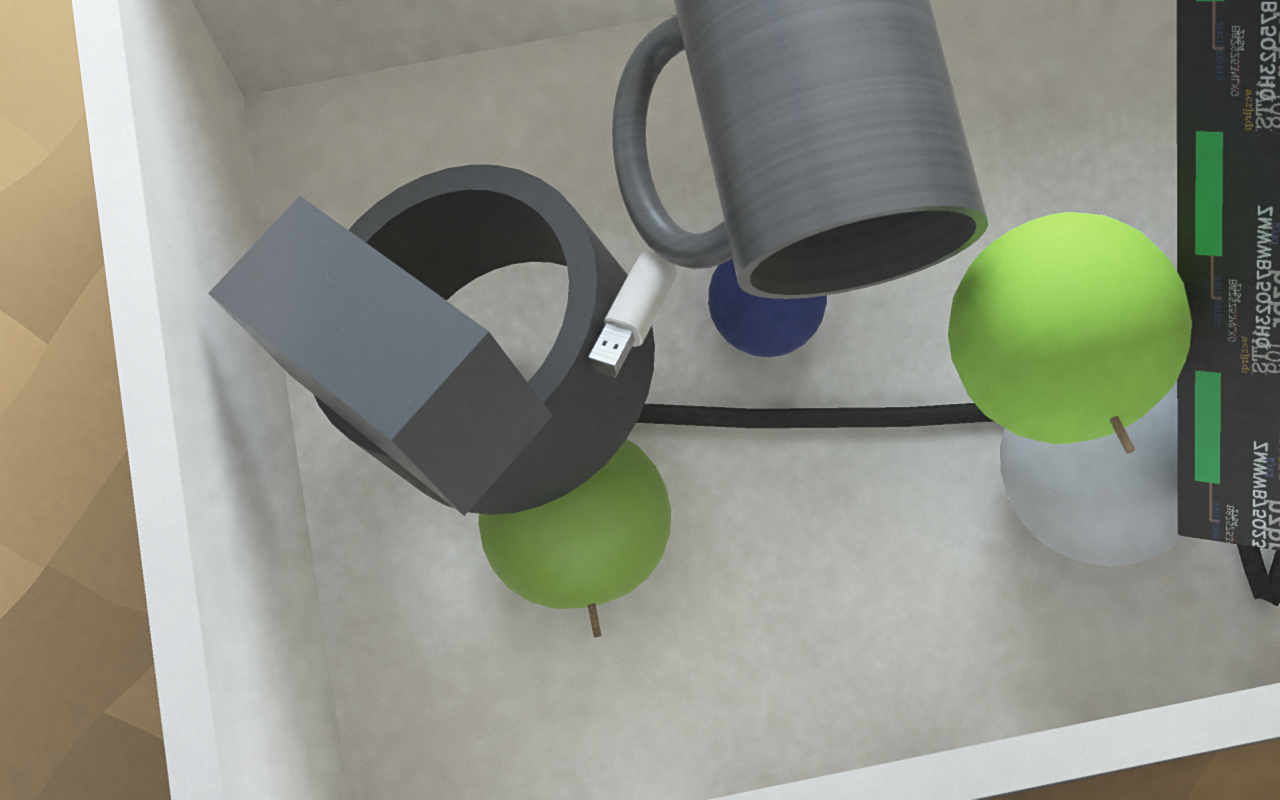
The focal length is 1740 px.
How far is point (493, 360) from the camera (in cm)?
44.1
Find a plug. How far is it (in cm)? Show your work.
Location: (633, 311)
Edges: (601, 372), (662, 258)
Apparent size = √((662 − 601)² + (372 − 258)²) = 129 px
Real size ≈ 3.7 cm
Distance from the camera = focal length × real size / apparent size = 1740 × 3.7 / 129 = 49.9 cm
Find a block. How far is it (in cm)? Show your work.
Location: (384, 353)
Edges: (254, 244), (516, 456)
Apparent size = √((516 − 254)² + (456 − 244)²) = 337 px
Real size ≈ 9.0 cm
Distance from the camera = focal length × real size / apparent size = 1740 × 9.0 / 337 = 46.5 cm
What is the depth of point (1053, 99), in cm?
61.5
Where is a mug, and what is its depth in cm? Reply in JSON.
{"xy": [809, 143], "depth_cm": 42.4}
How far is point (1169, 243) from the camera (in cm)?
60.1
